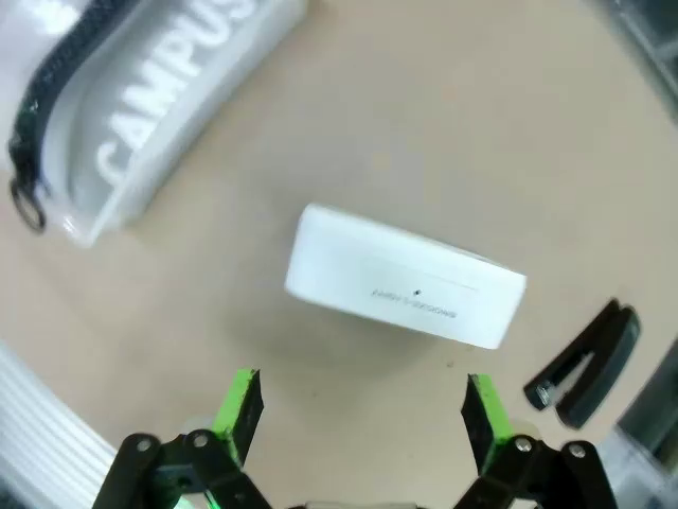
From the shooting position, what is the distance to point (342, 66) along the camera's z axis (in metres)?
0.24

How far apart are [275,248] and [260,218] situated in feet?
0.08

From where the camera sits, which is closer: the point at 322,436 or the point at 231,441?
the point at 231,441

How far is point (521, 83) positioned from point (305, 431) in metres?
0.31

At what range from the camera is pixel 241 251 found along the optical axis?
264 mm

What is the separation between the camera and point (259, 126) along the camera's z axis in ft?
0.83

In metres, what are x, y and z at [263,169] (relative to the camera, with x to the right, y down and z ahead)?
(-0.048, -0.066, 0.255)

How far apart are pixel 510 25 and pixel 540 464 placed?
0.29m

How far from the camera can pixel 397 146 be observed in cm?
24.8

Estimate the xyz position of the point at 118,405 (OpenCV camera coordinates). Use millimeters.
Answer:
(-190, 123, 291)

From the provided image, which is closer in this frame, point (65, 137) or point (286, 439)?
point (65, 137)

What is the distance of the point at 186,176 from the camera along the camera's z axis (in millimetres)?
259

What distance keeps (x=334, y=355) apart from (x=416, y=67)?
8.34 inches

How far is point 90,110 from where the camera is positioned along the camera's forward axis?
0.564 ft

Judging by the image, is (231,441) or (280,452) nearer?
(231,441)

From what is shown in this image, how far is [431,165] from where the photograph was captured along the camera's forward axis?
0.25 m

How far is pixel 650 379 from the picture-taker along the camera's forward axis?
0.26 metres
